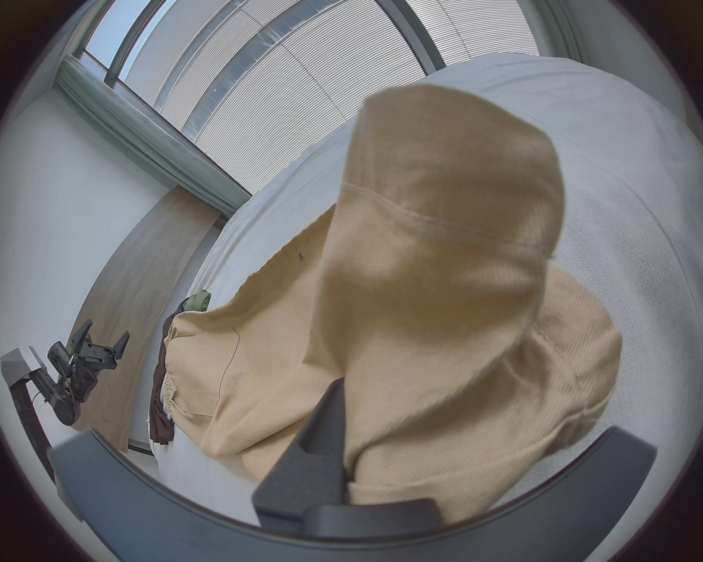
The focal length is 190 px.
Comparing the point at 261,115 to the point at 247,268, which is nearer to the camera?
the point at 247,268

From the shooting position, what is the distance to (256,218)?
56.3 cm

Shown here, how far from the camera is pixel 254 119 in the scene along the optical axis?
2.618ft

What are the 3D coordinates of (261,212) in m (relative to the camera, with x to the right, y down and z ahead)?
(-0.285, -0.220, 0.555)

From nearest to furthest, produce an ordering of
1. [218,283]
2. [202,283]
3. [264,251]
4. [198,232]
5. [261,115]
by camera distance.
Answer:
[264,251]
[218,283]
[202,283]
[261,115]
[198,232]

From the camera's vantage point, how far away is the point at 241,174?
1.05 meters

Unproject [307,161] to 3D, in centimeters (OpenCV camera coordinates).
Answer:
(-15.2, -42.8, 60.0)

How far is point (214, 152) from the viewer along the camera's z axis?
2.972ft

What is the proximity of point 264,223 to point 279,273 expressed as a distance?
34.7cm

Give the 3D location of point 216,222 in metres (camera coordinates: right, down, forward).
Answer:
(-0.940, -0.416, 1.134)

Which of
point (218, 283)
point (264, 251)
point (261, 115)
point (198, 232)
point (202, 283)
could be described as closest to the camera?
point (264, 251)

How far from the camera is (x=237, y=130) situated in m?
0.83

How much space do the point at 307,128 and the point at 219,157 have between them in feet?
2.00

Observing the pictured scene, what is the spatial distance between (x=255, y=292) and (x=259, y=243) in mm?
239

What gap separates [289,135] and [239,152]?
1.140 ft

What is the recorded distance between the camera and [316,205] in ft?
1.01

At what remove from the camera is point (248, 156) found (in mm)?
963

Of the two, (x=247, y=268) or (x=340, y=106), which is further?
(x=340, y=106)

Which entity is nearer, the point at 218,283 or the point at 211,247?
the point at 218,283

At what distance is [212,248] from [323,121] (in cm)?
97.4

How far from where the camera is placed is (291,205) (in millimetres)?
400

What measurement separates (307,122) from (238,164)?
51.9 cm

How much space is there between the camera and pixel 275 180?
85.8 cm
